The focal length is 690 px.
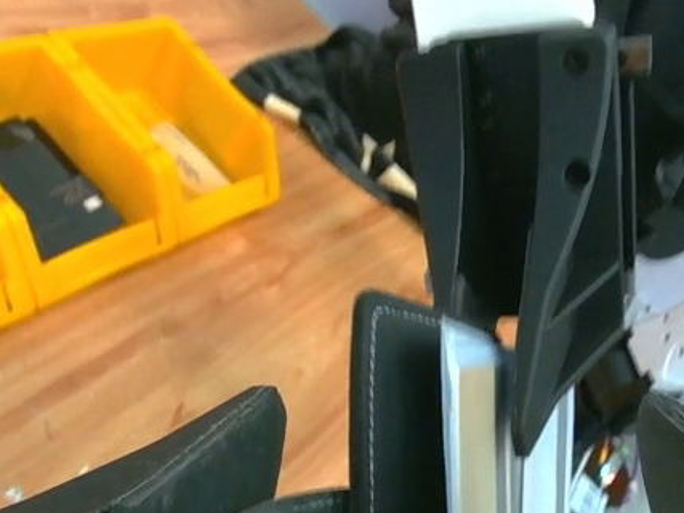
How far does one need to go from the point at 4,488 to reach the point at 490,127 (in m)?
0.389

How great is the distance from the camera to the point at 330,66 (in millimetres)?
824

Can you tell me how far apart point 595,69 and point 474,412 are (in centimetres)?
10.2

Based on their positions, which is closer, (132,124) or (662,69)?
(662,69)

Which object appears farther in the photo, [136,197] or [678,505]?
[136,197]

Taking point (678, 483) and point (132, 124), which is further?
point (132, 124)

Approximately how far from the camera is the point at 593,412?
64.4 centimetres

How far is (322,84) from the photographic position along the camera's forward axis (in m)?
0.817

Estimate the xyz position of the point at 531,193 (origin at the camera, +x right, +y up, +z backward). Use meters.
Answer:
(0.061, 0.021, -0.219)

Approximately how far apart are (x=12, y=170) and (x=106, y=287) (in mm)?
109

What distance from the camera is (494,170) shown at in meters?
0.222

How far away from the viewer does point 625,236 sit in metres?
0.219

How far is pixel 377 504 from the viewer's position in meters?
0.137

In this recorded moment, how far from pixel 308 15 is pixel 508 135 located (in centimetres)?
76.2

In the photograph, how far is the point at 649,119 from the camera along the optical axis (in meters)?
0.305

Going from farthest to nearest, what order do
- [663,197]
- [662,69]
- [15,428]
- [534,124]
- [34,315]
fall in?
[34,315]
[15,428]
[663,197]
[662,69]
[534,124]

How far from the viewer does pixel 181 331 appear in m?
0.571

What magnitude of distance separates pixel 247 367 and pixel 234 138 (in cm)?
21.5

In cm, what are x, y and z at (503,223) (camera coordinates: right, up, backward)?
(5.3, 1.1, -22.5)

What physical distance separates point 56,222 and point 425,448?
1.510 feet

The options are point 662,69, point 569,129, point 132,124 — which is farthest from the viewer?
point 132,124

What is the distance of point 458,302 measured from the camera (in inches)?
7.88

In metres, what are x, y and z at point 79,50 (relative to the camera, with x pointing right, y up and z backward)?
(-0.204, 0.162, -0.603)
